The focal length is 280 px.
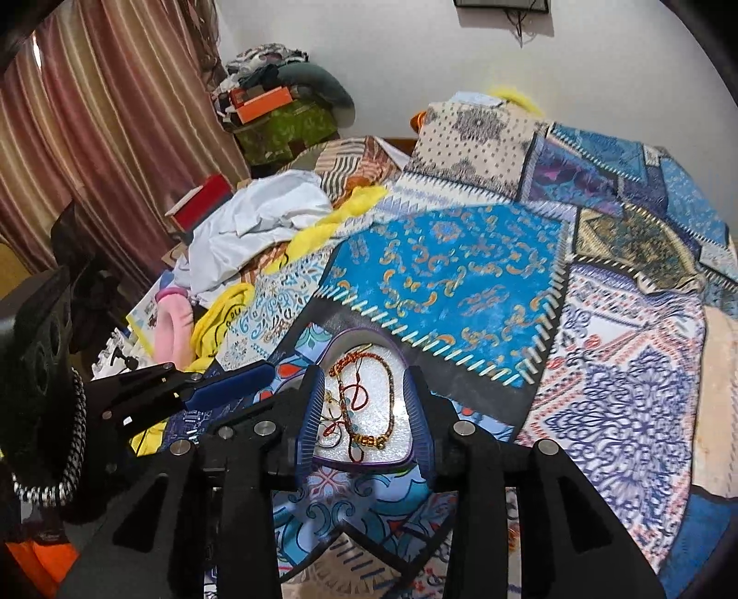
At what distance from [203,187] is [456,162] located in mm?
965

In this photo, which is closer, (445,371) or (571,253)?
(445,371)

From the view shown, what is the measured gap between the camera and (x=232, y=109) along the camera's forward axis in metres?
1.182

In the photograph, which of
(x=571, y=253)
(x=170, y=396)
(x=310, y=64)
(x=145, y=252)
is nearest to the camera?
(x=170, y=396)

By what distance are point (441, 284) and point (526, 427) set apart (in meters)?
0.146

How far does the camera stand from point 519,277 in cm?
22.8

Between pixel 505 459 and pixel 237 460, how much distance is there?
0.236 ft

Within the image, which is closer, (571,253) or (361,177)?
(571,253)

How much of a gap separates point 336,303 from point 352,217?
0.242 metres

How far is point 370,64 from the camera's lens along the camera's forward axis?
1.095 meters

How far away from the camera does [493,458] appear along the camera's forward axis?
62 mm

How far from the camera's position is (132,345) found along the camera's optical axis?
667mm

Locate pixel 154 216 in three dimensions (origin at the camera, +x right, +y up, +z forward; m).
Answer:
(-1.177, 0.508, 1.269)

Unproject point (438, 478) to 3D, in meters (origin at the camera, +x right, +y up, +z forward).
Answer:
(0.021, -0.046, 0.063)

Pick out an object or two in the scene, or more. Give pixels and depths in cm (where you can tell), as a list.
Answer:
- necklace (365, 401)
- tray (365, 462): 15.2 cm
- orange box (265, 104): 110.1 cm
- patchwork bedspread (461, 272): 24.9 cm

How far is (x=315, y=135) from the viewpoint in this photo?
54.91 inches

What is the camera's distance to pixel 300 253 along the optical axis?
432 mm

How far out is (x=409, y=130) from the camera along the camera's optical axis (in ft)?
4.398
